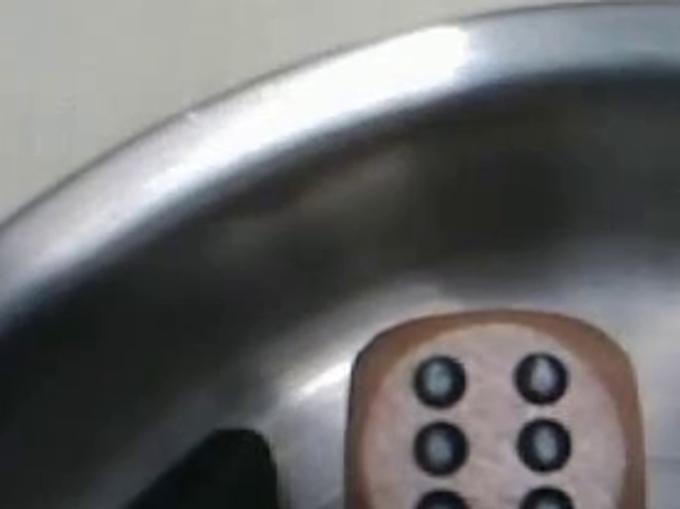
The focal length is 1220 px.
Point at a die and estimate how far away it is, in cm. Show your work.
Position in the image: (495, 443)
Opposite edges: (347, 473), (644, 473)
Size in the image = 644 - 347 = 297 px
True size ≈ 2.9 cm
Depth = focal length * true size / size in the image = 1220 * 2.9 / 297 = 11.9 cm
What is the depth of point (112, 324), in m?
0.117
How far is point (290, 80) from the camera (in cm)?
11.5
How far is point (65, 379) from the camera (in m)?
0.116
